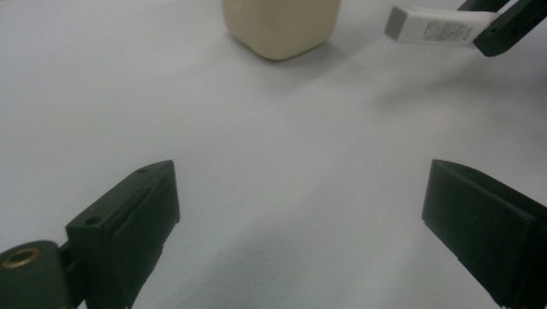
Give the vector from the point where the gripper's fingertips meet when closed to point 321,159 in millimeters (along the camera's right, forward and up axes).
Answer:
(21, 65, 5)

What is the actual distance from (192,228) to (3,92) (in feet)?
0.585

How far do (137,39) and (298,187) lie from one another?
0.658ft

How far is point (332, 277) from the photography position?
13.5 cm

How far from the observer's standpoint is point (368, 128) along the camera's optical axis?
19.8cm

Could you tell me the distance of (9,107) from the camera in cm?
18.8

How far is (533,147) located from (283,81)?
185 millimetres

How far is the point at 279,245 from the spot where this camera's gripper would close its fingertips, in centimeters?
4.9

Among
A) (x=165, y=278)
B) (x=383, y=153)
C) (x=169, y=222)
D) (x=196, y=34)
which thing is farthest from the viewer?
(x=196, y=34)

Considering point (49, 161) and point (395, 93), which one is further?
point (395, 93)

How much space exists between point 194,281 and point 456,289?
0.126 meters

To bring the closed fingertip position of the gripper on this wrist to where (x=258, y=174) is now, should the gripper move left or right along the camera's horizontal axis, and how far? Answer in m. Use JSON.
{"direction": "left", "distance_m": 0.019}

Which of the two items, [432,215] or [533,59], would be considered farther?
[533,59]

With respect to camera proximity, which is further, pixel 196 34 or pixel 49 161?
pixel 196 34

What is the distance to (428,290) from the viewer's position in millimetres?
134

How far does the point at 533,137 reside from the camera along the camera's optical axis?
0.202m

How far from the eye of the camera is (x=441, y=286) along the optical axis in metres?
0.135

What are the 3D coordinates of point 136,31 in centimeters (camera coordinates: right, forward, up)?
(-12.6, 25.5, 11.3)

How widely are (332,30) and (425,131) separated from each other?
119mm

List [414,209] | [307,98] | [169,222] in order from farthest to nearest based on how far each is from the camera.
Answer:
[307,98] → [414,209] → [169,222]

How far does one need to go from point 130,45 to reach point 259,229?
0.201 meters

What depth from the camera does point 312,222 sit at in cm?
15.2

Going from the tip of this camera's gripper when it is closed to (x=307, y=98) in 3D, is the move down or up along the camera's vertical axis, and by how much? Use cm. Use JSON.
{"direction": "up", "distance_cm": 5.0}

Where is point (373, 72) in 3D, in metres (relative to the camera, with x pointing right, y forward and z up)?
(0.085, 0.240, 0.071)

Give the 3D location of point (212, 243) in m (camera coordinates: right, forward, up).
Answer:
(-0.031, 0.141, -0.045)

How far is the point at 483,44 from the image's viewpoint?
18.5 centimetres

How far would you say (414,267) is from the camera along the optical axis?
0.140 m
